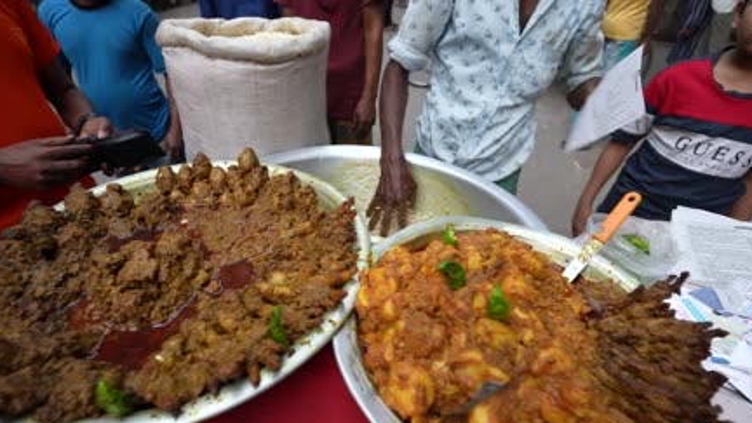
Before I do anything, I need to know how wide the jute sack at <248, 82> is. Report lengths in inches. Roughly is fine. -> Approximately 15 inches.
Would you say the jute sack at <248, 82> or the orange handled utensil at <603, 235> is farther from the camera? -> Looks like the jute sack.
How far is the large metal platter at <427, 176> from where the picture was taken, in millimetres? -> Depth: 1156 millimetres.
